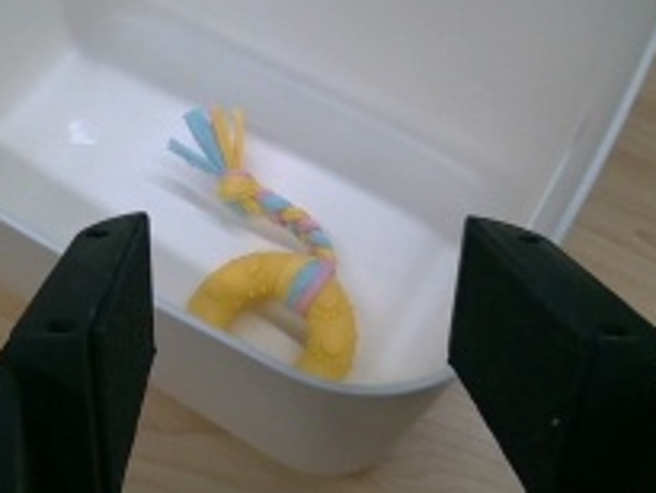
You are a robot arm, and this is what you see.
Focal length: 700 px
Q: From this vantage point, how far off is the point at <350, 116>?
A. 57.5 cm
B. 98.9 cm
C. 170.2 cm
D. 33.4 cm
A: D.
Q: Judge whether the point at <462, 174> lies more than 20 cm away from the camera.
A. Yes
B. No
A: A.
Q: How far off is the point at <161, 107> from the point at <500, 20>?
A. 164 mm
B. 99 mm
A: A.
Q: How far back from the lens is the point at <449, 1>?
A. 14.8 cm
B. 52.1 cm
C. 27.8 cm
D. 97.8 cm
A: C.
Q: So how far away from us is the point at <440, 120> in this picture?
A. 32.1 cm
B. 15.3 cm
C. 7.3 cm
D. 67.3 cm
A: A.
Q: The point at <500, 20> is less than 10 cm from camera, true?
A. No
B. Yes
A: A.
